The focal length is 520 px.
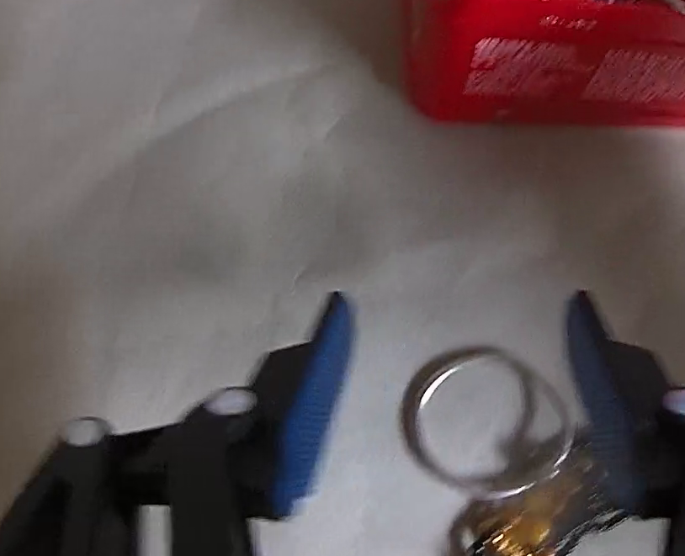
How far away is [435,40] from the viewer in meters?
0.148

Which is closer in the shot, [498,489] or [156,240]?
[498,489]

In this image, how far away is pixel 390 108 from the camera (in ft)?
0.614

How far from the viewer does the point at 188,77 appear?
19.6 cm

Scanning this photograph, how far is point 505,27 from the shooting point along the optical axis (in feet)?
0.438

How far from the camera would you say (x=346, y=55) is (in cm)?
19.5

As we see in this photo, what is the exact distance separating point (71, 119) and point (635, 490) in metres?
0.228

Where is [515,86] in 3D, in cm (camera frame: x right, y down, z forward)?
(5.8, -6.5, 16.1)

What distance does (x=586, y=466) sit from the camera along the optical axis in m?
0.149

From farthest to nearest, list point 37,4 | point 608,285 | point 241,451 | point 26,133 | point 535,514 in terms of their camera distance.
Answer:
point 37,4 → point 26,133 → point 608,285 → point 535,514 → point 241,451

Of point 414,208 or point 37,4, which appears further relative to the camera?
point 37,4

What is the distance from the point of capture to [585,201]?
0.174 meters

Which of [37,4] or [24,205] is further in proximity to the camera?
[37,4]

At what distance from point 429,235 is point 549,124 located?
6.7 cm

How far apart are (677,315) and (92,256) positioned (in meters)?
0.215

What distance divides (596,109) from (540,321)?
8.4 cm

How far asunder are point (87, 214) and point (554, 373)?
177 millimetres

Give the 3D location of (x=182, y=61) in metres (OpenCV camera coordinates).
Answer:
(-0.071, -0.086, 0.198)

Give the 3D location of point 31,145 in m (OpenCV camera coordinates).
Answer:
(-0.139, -0.048, 0.192)

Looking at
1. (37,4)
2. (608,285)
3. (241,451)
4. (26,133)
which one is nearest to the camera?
(241,451)

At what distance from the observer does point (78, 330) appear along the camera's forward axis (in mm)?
171

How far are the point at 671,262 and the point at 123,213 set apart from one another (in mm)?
206

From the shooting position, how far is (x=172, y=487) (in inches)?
2.65
